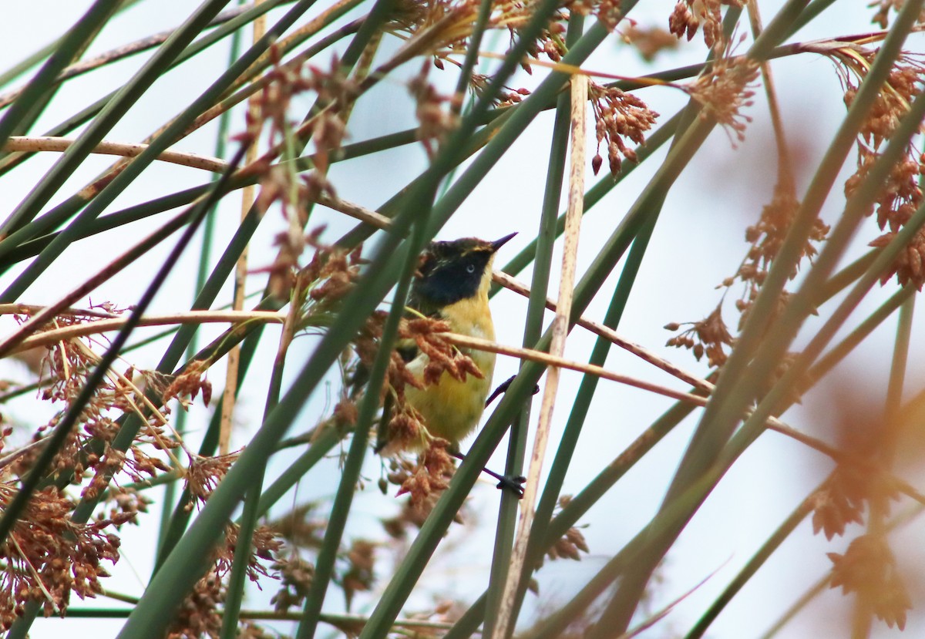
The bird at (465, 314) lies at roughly 34 cm from the camera.
